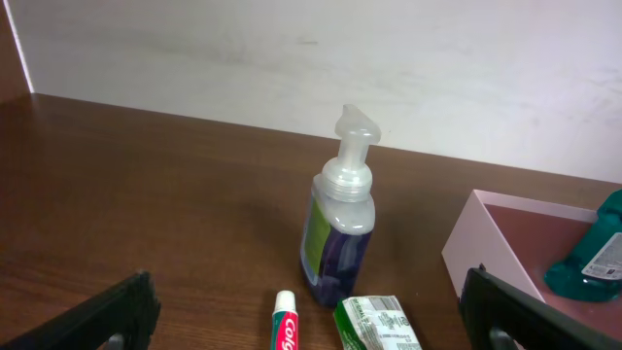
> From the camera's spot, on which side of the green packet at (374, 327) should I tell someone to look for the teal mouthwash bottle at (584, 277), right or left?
right
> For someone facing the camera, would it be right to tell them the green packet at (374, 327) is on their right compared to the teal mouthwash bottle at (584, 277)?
yes
